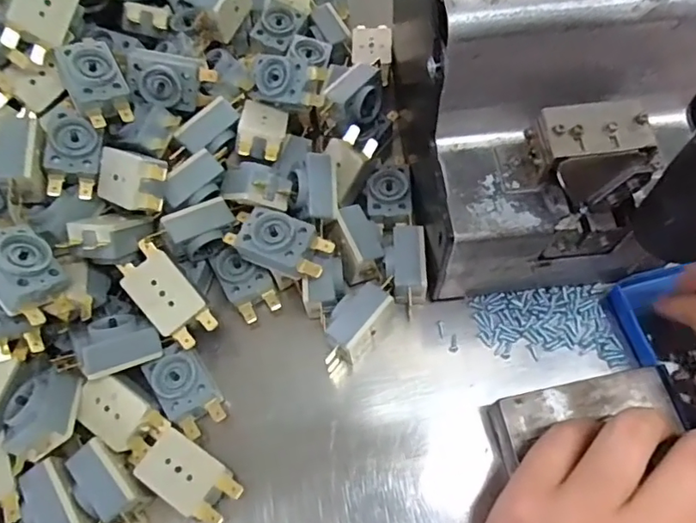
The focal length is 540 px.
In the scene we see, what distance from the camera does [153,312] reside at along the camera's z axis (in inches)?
10.60

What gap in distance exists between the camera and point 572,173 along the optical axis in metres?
0.241

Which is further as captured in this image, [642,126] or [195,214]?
[195,214]

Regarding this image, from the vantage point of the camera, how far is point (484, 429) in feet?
0.900

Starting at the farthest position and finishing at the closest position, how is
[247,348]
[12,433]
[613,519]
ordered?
1. [247,348]
2. [12,433]
3. [613,519]

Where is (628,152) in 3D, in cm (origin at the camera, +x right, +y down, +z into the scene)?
(11.7, -4.5, 22.4)

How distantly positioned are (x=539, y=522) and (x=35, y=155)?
0.943 feet

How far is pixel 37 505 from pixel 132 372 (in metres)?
0.070

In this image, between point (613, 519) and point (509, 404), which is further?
point (509, 404)

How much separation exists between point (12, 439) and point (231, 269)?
0.426 feet

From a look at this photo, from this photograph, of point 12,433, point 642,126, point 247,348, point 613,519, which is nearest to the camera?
point 613,519

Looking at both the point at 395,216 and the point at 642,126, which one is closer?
the point at 642,126

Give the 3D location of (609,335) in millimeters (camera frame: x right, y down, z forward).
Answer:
(142, 40, 292)

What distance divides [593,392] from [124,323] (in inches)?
9.18

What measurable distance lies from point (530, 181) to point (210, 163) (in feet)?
0.559

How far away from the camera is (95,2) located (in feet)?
1.105

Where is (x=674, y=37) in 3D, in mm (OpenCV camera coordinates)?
(132, -90, 217)

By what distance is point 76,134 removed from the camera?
0.938 feet

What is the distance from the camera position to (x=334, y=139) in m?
0.315

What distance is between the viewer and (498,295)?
303 mm

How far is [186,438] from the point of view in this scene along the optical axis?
0.857 feet

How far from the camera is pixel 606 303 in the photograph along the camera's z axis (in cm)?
29.8

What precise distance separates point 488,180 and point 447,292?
0.080m
